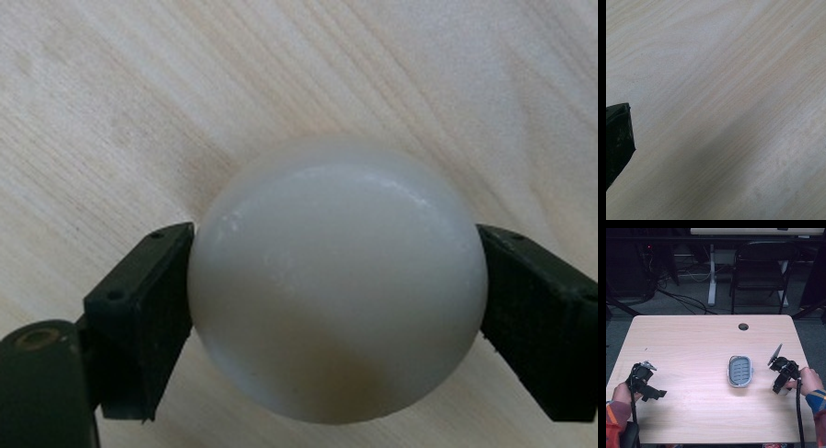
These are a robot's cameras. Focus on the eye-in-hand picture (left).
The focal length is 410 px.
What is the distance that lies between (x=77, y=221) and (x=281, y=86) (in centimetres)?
7.0

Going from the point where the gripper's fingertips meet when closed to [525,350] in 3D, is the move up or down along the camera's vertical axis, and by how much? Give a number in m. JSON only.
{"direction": "down", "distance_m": 0.018}

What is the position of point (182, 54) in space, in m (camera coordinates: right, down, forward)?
(-0.030, -0.043, 0.103)

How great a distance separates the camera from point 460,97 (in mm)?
107

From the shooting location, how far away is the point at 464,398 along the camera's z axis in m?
0.14

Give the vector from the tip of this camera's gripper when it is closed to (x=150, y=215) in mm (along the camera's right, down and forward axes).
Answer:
(-51, -9, 4)

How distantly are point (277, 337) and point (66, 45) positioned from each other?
9.0 cm

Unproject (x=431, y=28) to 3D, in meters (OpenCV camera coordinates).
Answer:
(0.033, -0.049, 0.102)

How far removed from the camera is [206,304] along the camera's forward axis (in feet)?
0.27

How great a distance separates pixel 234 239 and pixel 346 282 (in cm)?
2.3

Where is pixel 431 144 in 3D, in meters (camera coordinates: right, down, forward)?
(0.036, -0.022, 0.110)

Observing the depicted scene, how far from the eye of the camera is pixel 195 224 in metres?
0.12

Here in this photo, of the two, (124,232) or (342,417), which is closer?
(342,417)

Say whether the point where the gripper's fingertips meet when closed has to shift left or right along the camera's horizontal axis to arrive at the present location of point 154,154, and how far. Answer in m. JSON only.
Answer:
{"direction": "left", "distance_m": 0.048}

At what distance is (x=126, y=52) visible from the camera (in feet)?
0.34

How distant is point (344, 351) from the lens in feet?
0.27

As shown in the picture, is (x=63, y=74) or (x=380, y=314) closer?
(x=380, y=314)

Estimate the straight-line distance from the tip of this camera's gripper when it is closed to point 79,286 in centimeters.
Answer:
7.7

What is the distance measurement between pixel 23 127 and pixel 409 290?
4.25 inches

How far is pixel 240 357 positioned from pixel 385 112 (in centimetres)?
7.1

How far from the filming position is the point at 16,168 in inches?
4.41

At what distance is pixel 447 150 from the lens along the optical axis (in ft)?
0.36

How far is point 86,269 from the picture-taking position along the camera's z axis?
121mm

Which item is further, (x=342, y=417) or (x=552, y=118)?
(x=552, y=118)

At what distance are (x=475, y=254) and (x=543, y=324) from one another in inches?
0.66
